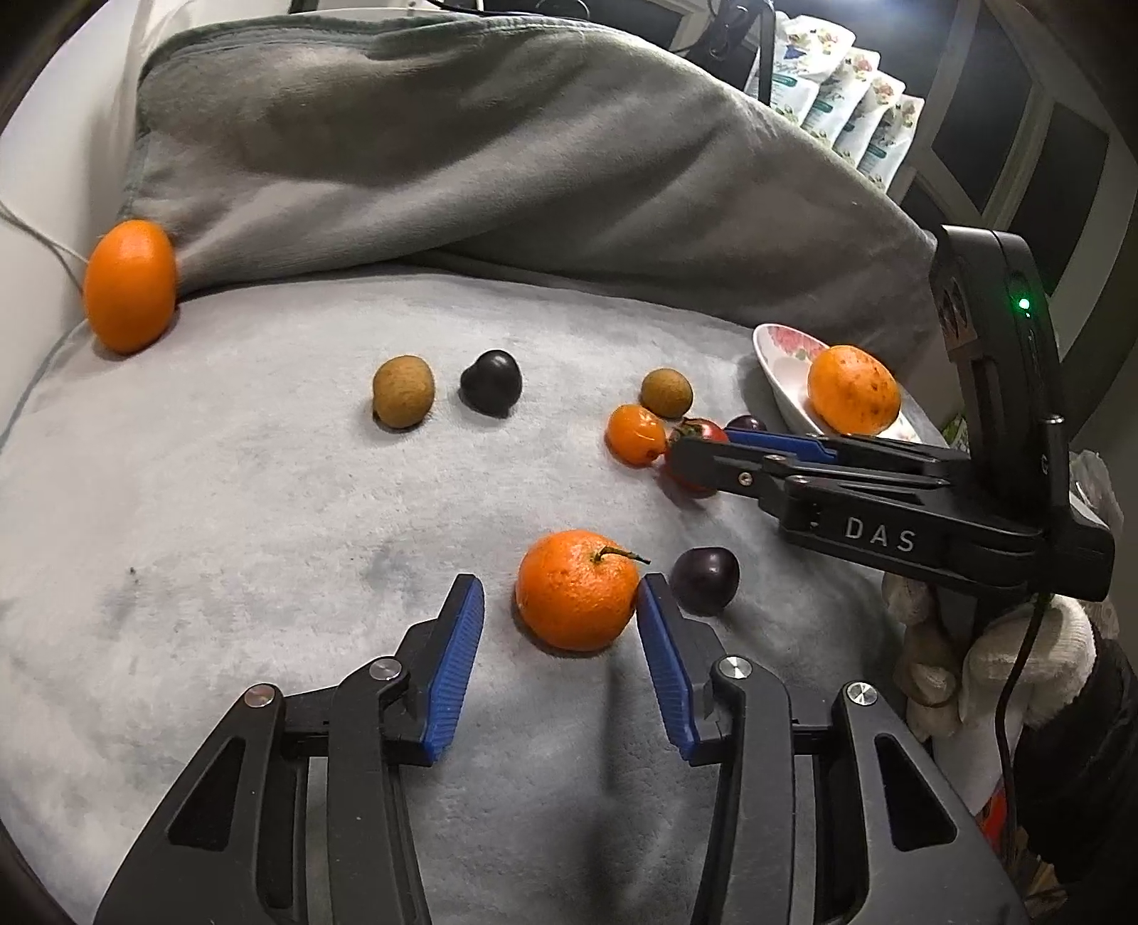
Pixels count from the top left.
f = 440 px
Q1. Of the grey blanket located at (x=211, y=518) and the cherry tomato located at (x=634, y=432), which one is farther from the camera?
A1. cherry tomato

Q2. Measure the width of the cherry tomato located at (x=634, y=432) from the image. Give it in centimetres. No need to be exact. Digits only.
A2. 3

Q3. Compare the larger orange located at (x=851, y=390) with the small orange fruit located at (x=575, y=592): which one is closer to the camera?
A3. small orange fruit

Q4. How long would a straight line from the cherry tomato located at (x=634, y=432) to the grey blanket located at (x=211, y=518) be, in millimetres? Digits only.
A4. 171

